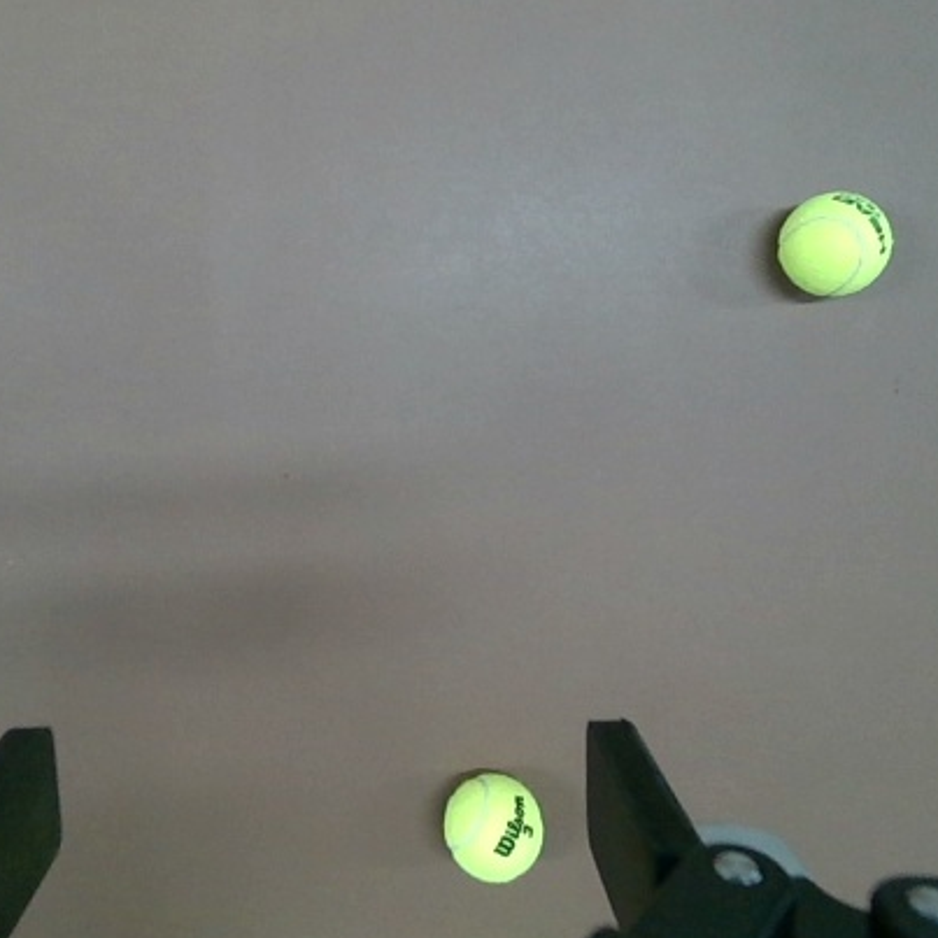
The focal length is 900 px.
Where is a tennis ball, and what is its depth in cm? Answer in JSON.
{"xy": [834, 236], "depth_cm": 56.1}
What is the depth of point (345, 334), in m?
0.629
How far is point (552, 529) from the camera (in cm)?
63.8
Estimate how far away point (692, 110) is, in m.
0.611
